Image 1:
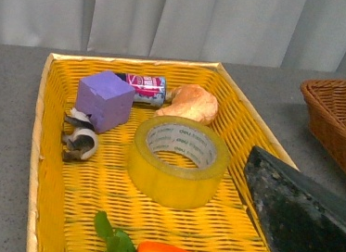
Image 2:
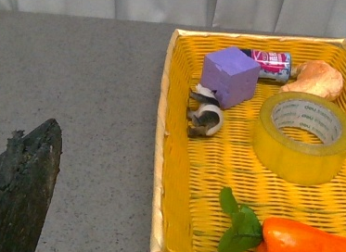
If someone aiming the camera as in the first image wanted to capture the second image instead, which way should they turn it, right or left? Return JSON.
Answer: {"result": "left"}
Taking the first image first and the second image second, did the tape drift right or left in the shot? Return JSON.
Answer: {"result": "right"}
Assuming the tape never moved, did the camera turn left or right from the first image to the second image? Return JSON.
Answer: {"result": "left"}
